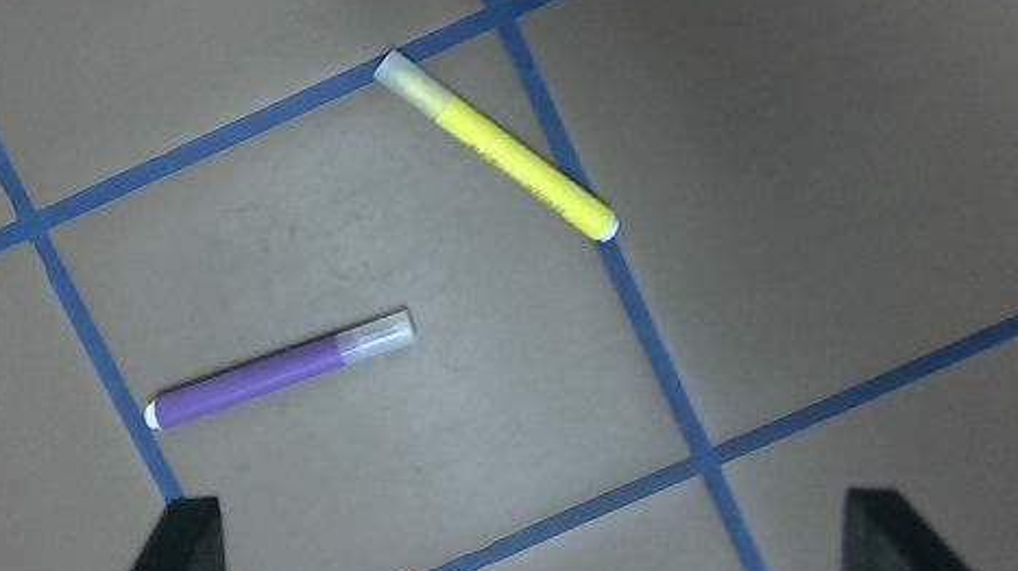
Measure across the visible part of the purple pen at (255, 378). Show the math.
Actual span ~ 13.4 cm
Edge pixels: (144, 417), (410, 325)
Span in pixels = sqrt((410 - 144)**2 + (417 - 325)**2) = 281 px
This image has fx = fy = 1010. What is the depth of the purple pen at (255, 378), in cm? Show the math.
Depth = focal length * actual span / span in pixels = 1010 * 13.4 / 281 = 48.2 cm
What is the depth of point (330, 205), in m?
0.48
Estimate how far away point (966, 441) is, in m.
0.49
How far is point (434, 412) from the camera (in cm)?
48.9
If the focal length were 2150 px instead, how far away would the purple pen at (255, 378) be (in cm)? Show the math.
Depth = focal length * actual span / span in pixels = 2150 * 13.4 / 281 = 102.5 cm
